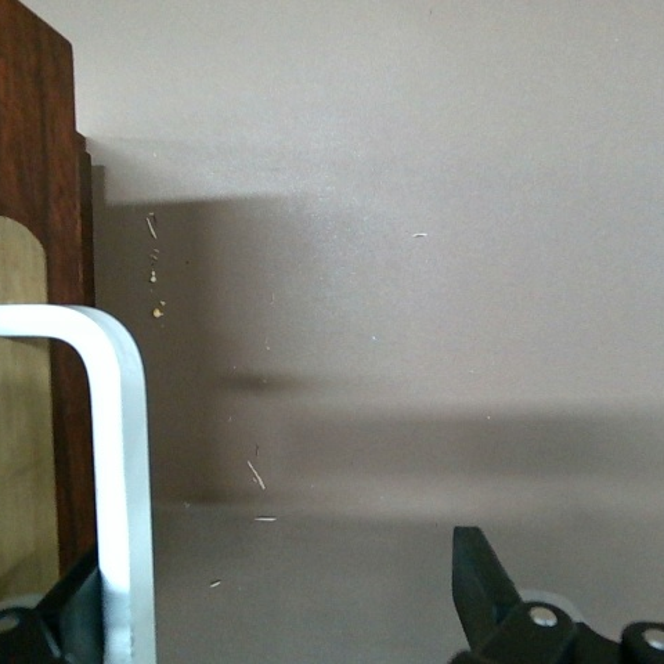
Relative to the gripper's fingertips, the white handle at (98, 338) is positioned 4cm to the left, 7cm up and 4cm back.
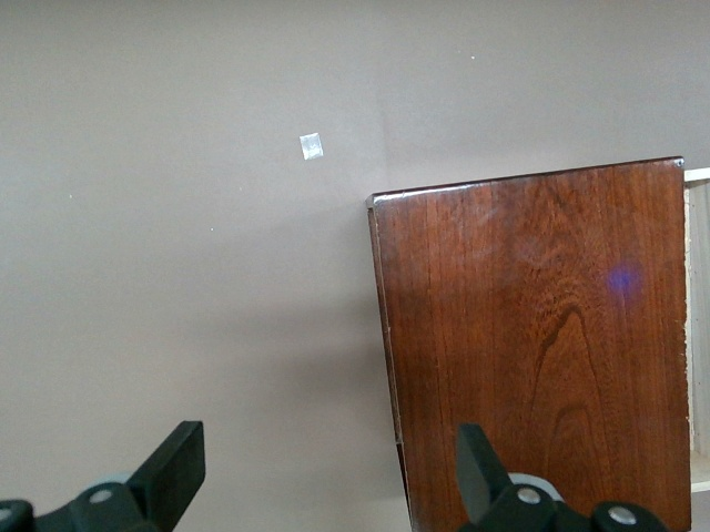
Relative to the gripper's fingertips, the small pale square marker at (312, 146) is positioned 5cm to the left, 18cm up and 40cm forward.
